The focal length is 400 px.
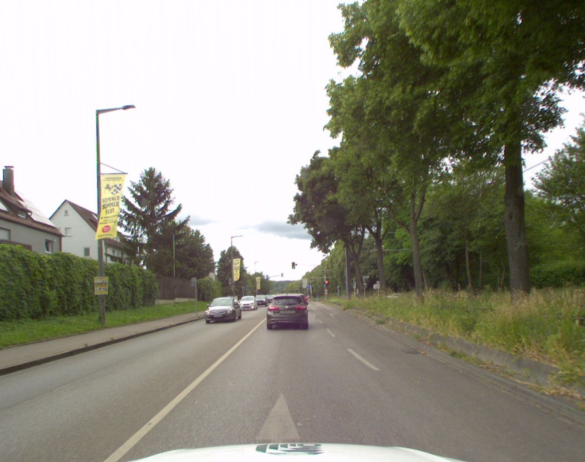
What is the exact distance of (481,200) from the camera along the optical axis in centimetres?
3992

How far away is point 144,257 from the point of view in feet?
134

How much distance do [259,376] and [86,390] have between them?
3.00m

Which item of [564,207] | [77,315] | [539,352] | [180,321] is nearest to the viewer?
[539,352]

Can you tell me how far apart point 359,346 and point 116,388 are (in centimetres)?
664

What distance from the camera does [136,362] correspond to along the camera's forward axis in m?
9.37

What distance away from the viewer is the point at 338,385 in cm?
636

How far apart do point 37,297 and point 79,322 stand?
2402mm

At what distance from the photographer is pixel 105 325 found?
1921 centimetres

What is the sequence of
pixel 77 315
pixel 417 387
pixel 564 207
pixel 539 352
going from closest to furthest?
pixel 417 387, pixel 539 352, pixel 77 315, pixel 564 207

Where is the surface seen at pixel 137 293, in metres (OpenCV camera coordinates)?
(-10.96, 4.40, 27.72)

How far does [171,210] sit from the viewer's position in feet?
152

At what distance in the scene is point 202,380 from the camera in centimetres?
680

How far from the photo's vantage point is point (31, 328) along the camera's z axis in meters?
15.4

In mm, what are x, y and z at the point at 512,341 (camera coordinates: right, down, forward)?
(3998, 1997, 7240)

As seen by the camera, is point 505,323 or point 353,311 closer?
point 505,323

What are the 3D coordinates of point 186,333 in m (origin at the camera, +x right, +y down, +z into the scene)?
(-4.63, 4.38, 16.84)

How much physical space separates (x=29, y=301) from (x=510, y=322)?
17.8 metres

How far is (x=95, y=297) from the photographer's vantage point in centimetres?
2219

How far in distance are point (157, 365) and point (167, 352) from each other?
2.40 meters

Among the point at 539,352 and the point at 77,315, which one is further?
the point at 77,315

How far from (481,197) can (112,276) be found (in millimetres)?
33014

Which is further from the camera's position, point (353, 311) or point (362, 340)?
point (353, 311)
